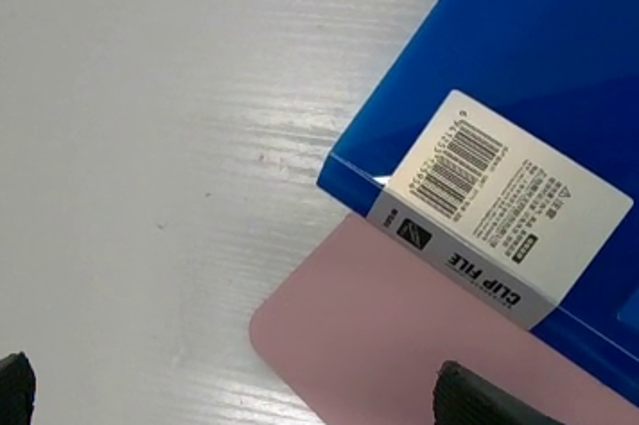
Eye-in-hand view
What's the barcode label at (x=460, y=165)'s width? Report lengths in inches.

around 0.7 inches

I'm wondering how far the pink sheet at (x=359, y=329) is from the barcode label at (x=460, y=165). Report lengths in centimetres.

around 6.8 centimetres

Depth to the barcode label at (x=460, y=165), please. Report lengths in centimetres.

around 23.8 centimetres

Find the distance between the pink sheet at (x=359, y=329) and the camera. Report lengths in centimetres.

around 26.1 centimetres

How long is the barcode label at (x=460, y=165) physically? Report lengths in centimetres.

around 2.9 centimetres

